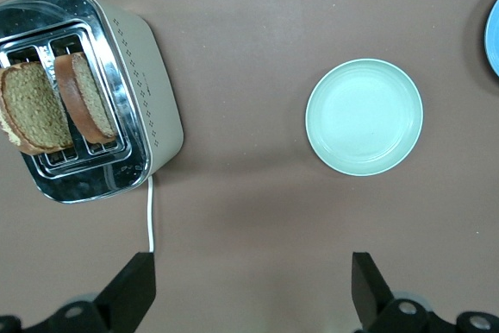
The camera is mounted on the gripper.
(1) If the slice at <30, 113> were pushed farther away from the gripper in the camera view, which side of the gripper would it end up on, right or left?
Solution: left
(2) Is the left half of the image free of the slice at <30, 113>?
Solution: no
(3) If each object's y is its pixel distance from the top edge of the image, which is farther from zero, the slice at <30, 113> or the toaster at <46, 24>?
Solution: the slice
